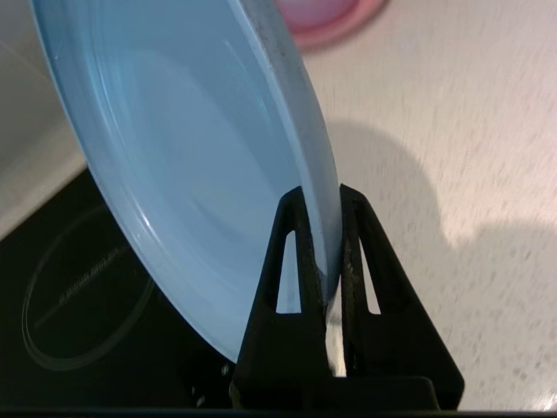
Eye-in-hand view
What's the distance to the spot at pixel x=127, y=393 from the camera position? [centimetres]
approximately 32.1 centimetres

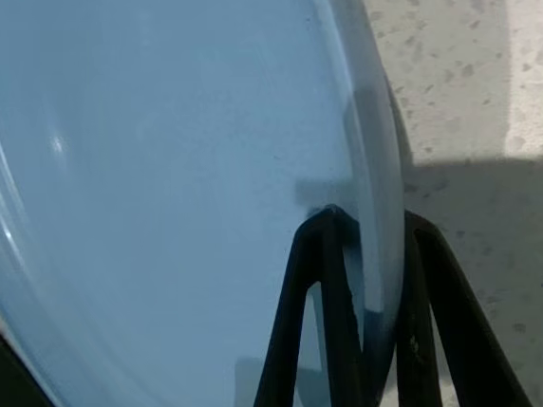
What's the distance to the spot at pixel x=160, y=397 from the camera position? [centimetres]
approximately 19.5 centimetres

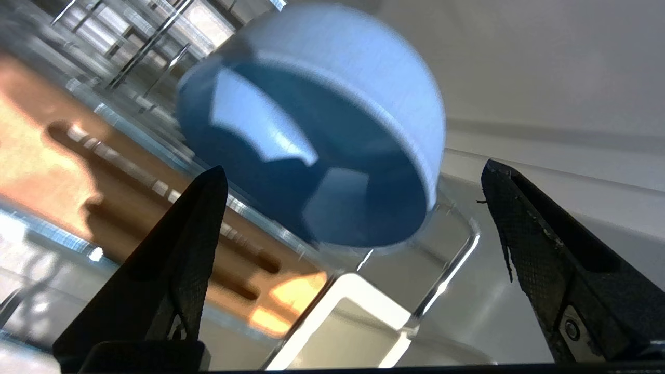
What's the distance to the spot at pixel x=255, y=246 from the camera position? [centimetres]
approximately 16.7 centimetres

